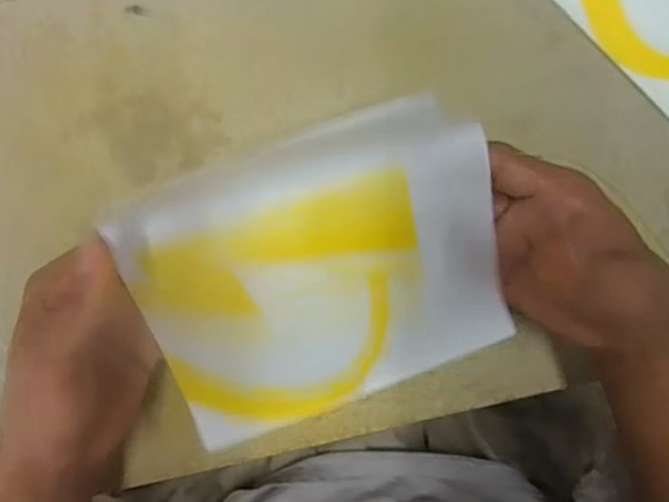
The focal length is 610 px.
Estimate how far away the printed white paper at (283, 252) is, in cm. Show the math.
Edge pixels: (125, 286), (487, 142)
Actual size ≈ 18.8 cm
Size in the image = √((487 - 125)² + (286 - 142)²) = 390 px
Depth = focal length × actual size / size in the image = 610 × 18.8 / 390 = 29.4 cm
